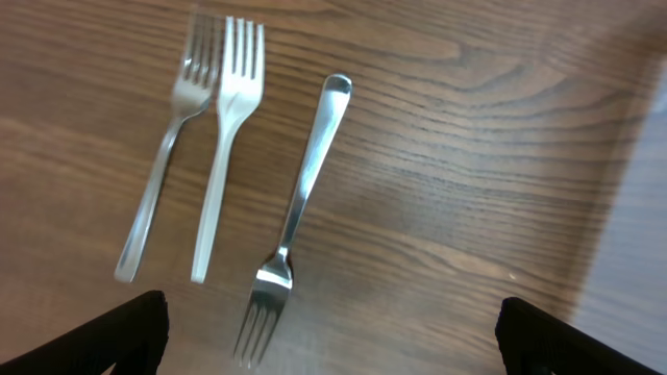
Are the jaws located right of the white fork near column 242, row 86 in this frame?
Answer:
Yes
With a forward move of 7.1 centimeters, do the fingertips end up beyond where they'd be level with the white fork near column 242, row 86?
Answer:
No
Right or left — which way should the gripper go to back away from the metal fork near column 272, row 285?
Answer:
right
Considering only the image's vertical axis, to reach the white fork near column 242, row 86, which way does the metal fork near column 272, row 285 need to move?
Answer:
up
After the gripper moves 6 centimeters in its pointing direction, are the fingertips beyond the point level with the metal fork near column 272, row 285?
Answer:
No
